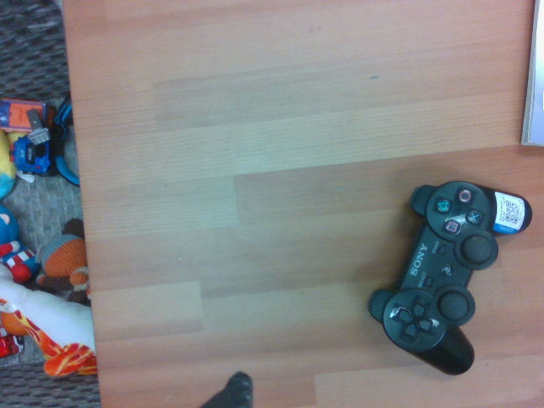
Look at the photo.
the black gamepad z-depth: 38.9 cm
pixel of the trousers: Not visible
